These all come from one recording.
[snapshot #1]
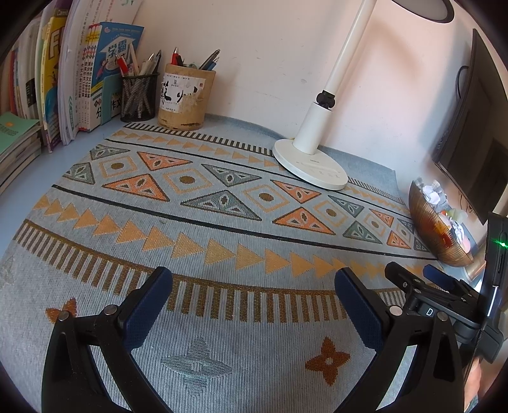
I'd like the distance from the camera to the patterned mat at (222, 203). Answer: 21.3 centimeters
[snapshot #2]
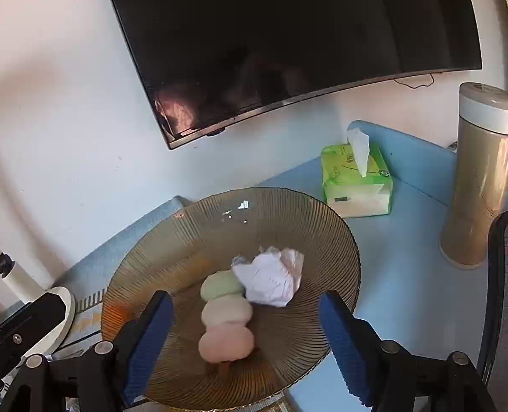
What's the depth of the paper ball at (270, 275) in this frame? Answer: 23.3 centimeters
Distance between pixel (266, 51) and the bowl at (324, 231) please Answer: 23.7 centimeters
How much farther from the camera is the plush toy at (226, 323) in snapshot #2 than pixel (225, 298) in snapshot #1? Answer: 10.0 centimeters
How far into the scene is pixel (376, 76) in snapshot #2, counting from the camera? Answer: 37.3 centimeters
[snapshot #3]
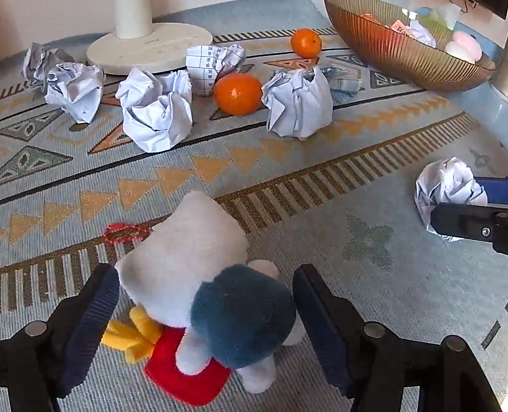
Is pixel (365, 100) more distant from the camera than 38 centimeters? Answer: no
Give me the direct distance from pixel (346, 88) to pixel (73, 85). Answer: 23.5 centimeters
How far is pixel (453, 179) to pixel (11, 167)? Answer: 31.6 centimeters
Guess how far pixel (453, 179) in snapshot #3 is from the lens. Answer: 16.2 centimeters
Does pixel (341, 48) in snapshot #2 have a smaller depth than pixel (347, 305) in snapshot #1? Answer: no
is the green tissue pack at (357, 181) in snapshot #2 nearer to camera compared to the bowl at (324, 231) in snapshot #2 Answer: no
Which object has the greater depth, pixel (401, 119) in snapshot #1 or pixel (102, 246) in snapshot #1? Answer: pixel (401, 119) in snapshot #1
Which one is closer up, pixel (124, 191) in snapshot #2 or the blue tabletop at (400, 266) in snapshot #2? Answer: the blue tabletop at (400, 266) in snapshot #2
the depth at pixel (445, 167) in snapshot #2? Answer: 30.6 centimeters
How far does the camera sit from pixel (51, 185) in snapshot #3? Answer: 17.6 centimeters
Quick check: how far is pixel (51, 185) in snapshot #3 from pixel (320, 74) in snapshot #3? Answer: 21.2 centimeters
